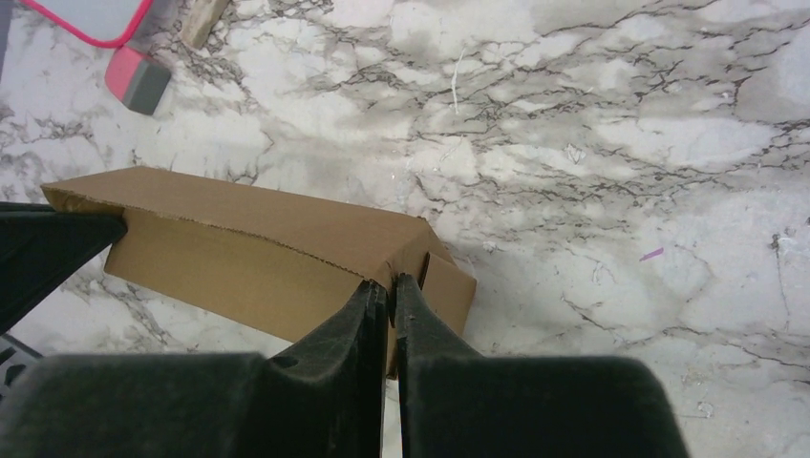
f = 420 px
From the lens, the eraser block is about 13.2 inches away.
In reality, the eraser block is 2.1 inches wide.
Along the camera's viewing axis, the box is 7.7 inches out.
